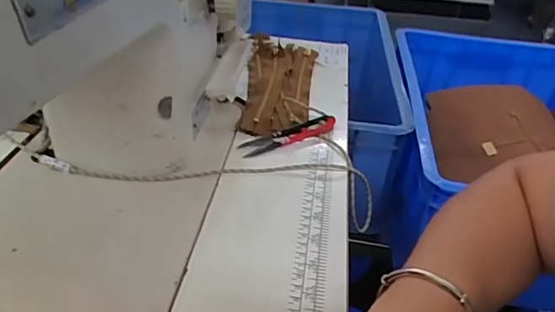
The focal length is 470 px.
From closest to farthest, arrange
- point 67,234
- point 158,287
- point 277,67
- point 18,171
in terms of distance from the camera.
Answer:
1. point 158,287
2. point 67,234
3. point 18,171
4. point 277,67

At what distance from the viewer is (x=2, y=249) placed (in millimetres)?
324

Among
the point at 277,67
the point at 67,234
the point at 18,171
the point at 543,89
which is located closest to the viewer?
the point at 67,234

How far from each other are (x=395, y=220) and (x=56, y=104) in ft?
1.643

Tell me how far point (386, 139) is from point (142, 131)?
355 millimetres

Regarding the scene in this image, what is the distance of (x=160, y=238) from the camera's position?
13.56 inches

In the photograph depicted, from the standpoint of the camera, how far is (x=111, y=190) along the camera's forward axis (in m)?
0.383

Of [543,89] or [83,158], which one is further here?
[543,89]

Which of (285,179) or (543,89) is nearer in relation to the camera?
(285,179)

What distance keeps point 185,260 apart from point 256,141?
15.9 cm

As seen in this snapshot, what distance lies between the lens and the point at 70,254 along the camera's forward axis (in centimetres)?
32.8

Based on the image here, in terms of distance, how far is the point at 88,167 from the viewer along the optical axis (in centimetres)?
39.3

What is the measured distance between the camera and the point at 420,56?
0.925 metres

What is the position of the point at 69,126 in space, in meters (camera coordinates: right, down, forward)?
(-0.165, -0.024, 0.375)

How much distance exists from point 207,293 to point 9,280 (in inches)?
5.02

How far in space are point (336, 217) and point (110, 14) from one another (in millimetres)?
231

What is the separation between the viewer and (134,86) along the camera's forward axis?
0.348m

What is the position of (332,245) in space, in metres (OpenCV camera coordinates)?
(0.041, 0.067, 0.353)

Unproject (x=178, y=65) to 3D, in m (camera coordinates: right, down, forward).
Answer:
(-0.075, -0.069, 0.358)

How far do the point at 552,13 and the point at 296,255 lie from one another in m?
2.564

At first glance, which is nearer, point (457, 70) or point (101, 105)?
point (101, 105)

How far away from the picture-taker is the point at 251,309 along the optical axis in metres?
0.307

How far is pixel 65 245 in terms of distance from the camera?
33.4 cm
